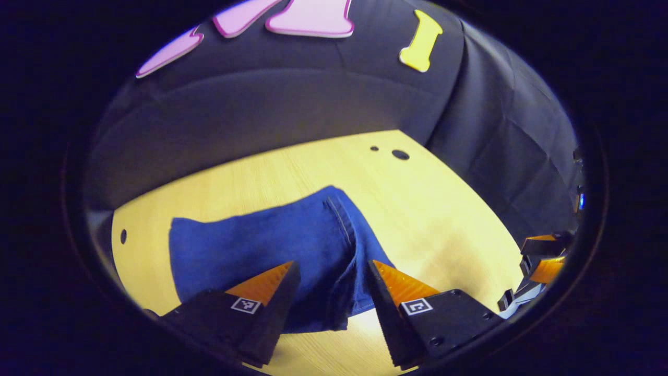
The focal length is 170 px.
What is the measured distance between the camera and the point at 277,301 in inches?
2.83

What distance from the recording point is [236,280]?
159 millimetres

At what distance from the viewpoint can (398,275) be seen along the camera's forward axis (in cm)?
10.0

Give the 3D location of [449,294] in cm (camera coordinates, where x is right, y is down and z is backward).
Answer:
(6.4, 6.5, -5.8)

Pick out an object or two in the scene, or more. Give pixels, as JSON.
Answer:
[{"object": "pale yellow wood-grain table", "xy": [449, 219]}, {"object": "folded jeans", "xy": [261, 246]}]

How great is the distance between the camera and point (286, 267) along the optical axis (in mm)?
122

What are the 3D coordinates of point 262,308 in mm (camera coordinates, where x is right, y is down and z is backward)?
(-35, 65, -57)

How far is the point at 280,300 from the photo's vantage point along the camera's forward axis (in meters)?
0.075

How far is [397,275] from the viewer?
0.328 ft

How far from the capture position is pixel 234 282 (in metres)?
0.155
